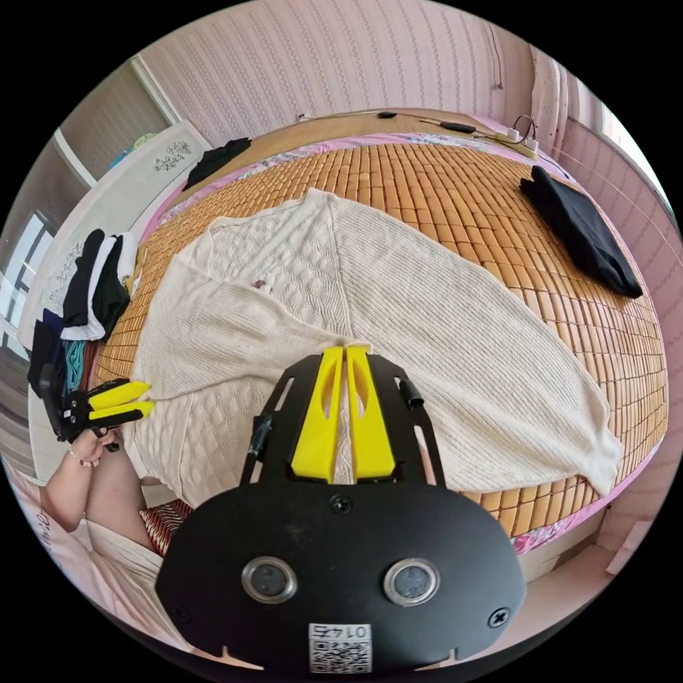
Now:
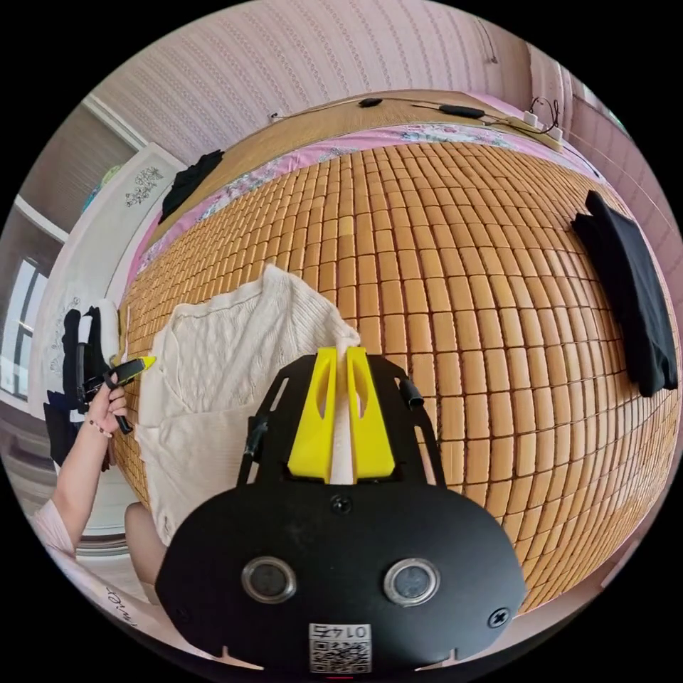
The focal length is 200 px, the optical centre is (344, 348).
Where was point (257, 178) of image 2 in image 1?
[292, 155]
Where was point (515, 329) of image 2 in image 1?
[471, 222]
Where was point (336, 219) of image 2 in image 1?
[356, 175]
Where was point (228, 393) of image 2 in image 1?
[261, 258]
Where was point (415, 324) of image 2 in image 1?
[406, 214]
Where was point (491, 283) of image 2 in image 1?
[455, 204]
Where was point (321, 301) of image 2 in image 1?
[347, 203]
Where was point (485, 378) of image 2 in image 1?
[453, 238]
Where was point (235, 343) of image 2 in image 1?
[273, 232]
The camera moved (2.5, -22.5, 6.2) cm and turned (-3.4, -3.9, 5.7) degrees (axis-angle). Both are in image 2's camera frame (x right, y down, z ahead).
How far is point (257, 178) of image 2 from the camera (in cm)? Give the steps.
Same point in image 1: (292, 155)
Lens distortion: too large to triangulate
Depth by eye ≈ 44.3 cm
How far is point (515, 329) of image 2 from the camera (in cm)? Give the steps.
Same point in image 1: (471, 222)
Lens distortion: too large to triangulate
Depth by eye ≈ 16.5 cm
